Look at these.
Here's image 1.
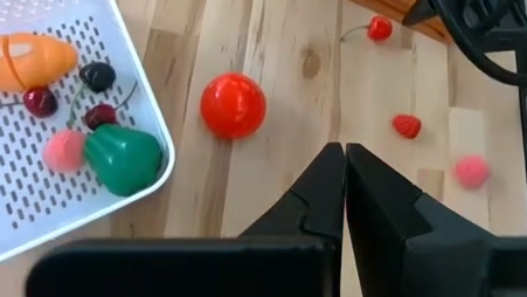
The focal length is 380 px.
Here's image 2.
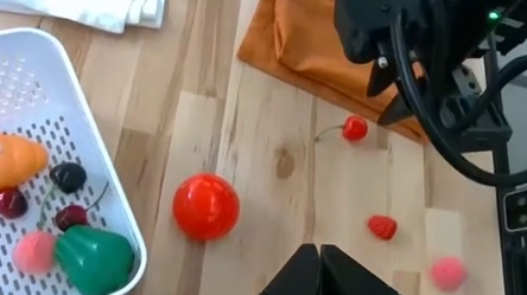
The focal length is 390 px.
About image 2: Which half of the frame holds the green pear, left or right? left
